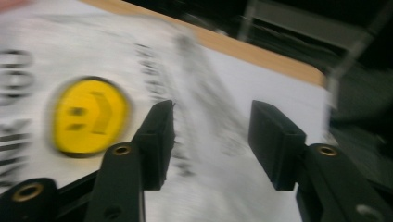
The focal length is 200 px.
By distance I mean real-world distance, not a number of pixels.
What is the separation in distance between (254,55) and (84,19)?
0.334m

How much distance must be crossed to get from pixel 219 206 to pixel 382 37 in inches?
68.63

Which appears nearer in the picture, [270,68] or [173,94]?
[173,94]

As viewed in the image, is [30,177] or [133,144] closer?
[133,144]

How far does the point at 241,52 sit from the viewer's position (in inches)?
15.74

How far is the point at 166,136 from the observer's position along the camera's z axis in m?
0.080

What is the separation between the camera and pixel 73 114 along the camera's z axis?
0.760 feet

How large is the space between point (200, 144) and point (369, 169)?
3.976 feet

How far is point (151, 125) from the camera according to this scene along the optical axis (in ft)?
0.253

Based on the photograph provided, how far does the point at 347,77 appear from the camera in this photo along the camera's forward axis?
4.861 ft

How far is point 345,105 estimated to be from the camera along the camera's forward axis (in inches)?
50.18

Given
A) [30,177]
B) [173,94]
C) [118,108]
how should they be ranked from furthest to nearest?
1. [173,94]
2. [118,108]
3. [30,177]

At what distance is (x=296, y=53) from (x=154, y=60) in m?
1.628

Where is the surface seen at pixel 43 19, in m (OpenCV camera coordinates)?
(-0.282, -0.170, 0.368)

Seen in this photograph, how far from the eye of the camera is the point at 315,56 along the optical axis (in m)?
1.621

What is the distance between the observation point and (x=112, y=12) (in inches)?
16.43

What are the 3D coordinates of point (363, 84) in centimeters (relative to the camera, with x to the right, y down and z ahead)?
(121.3, -19.0, 144.7)
